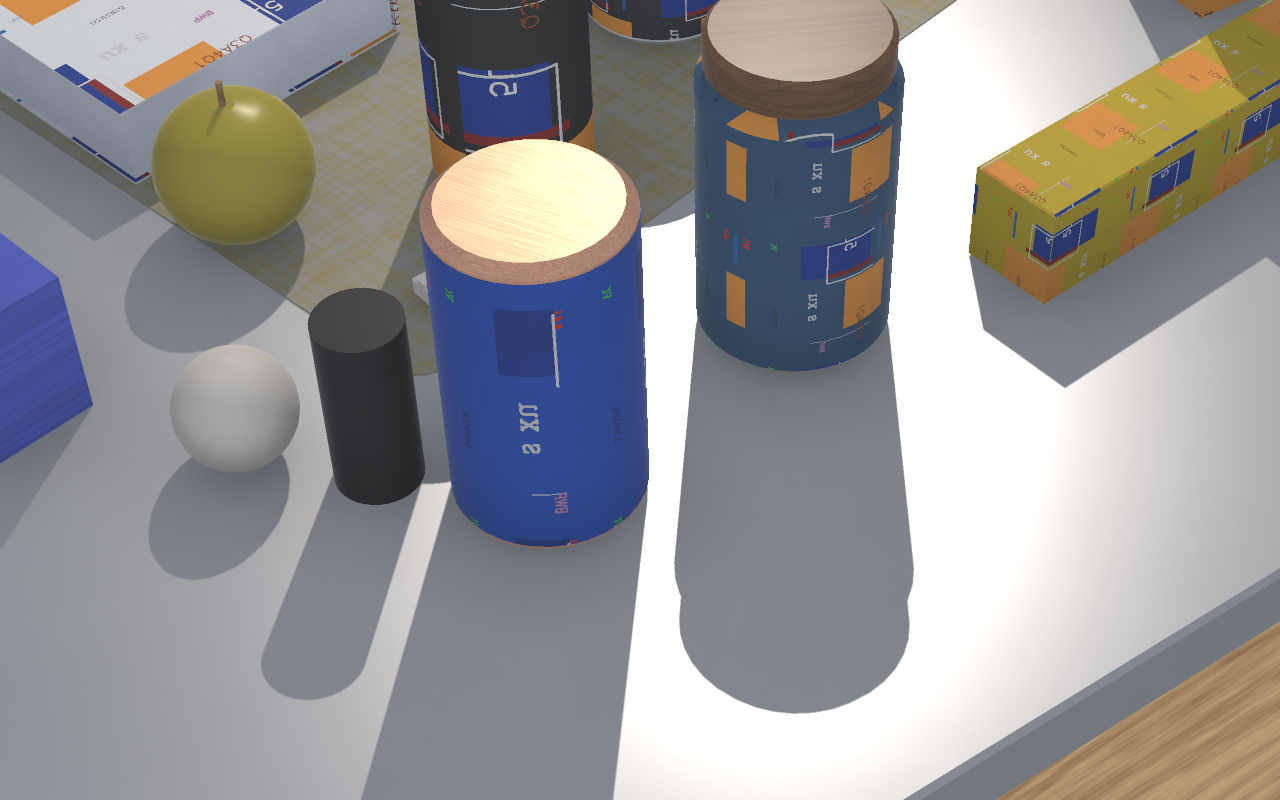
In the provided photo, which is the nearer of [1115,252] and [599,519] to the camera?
[599,519]

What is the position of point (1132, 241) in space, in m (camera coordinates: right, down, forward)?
(0.181, -0.058, 0.828)

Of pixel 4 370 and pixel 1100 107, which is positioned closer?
pixel 4 370

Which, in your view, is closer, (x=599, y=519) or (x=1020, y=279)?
(x=599, y=519)

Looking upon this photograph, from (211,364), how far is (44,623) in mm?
98

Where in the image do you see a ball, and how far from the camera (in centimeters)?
(234, 408), 73.2 centimeters

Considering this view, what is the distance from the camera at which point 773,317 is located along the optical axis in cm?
76.5

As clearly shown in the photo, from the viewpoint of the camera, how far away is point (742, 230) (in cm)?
74.5

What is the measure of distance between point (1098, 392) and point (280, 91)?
0.353 meters

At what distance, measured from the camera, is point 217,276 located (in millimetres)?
835

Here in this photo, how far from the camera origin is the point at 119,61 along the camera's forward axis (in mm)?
875

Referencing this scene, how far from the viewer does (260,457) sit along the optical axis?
0.743m

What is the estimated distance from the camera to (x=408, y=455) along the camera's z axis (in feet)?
2.431

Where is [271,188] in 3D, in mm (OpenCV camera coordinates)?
(-133, -76, 814)

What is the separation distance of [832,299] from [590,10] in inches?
9.24

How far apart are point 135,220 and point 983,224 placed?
0.320m

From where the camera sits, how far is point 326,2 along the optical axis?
0.906 m

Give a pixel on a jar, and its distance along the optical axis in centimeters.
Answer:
[796,178], 72.2 centimeters

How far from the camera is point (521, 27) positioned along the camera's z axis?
795mm
